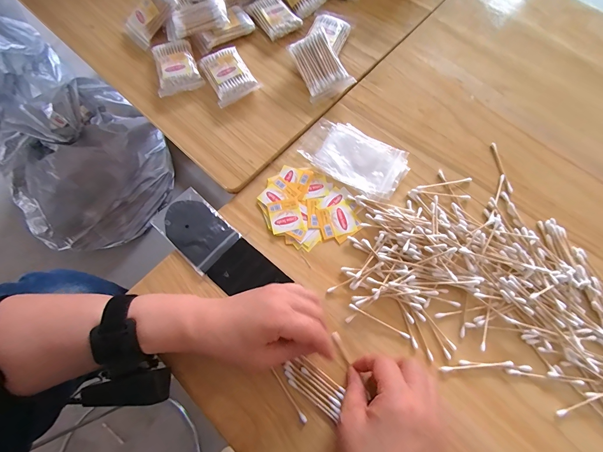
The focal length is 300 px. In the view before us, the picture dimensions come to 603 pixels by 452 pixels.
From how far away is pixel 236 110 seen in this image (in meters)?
0.418

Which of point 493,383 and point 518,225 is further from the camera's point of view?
point 518,225

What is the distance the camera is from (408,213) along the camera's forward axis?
36.2 cm

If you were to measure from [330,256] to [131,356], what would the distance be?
221 mm

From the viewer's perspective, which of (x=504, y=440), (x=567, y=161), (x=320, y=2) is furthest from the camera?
(x=320, y=2)

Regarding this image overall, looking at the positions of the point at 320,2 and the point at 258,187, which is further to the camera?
the point at 320,2

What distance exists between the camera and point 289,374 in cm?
31.6

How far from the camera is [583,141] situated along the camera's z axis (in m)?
0.391

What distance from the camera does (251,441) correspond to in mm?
300

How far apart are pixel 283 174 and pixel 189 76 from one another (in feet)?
0.682

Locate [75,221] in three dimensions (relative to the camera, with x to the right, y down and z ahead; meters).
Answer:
(-0.613, -0.013, 0.820)

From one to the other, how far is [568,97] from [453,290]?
33.0cm

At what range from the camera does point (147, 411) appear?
76.5 cm

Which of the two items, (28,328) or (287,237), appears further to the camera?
(287,237)

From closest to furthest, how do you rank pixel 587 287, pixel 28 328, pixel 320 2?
pixel 28 328 → pixel 587 287 → pixel 320 2

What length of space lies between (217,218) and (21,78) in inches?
45.00

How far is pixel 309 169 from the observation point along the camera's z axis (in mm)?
396

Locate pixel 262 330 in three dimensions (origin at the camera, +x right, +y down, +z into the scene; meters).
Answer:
(-0.034, 0.091, 0.265)

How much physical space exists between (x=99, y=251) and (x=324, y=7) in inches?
33.67

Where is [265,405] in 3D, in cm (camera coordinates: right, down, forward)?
(-3.7, 18.4, 31.0)

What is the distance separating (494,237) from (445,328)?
12.1 cm

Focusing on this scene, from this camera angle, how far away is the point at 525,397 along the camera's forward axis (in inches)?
12.02

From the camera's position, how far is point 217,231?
36.7cm
